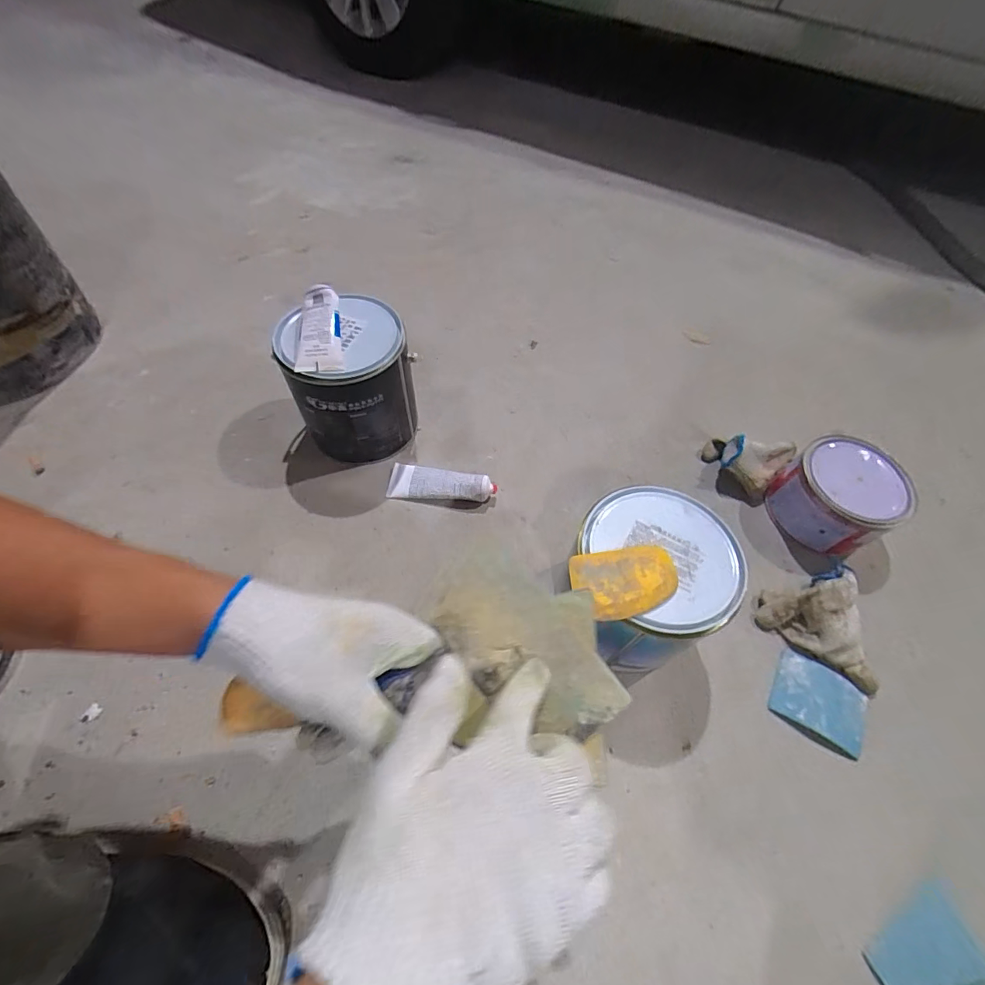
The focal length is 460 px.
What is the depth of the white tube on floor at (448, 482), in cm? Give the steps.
Opposite edges: (389, 480), (496, 490)
Physical size ≈ 14.7 cm
Apparent size = √((496 - 389)² + (490 - 480)²) = 107 px
Depth = focal length × physical size / apparent size = 460 × 14.7 / 107 = 63.2 cm
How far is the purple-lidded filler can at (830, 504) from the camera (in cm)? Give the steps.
Opposite edges: (792, 541), (883, 451)
Physical size ≈ 16.9 cm
Apparent size = √((883 - 792)² + (541 - 451)²) = 128 px
Depth = focal length × physical size / apparent size = 460 × 16.9 / 128 = 60.7 cm
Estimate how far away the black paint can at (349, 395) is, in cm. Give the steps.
Opposite edges: (346, 294), (346, 463)
Physical size ≈ 22.6 cm
Apparent size = 463 - 294 = 169 px
Depth = focal length × physical size / apparent size = 460 × 22.6 / 169 = 61.5 cm
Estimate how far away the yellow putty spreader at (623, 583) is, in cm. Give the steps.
Opposite edges: (570, 588), (677, 572)
Physical size ≈ 9.8 cm
Apparent size = √((677 - 570)² + (588 - 572)²) = 108 px
Depth = focal length × physical size / apparent size = 460 × 9.8 / 108 = 41.7 cm
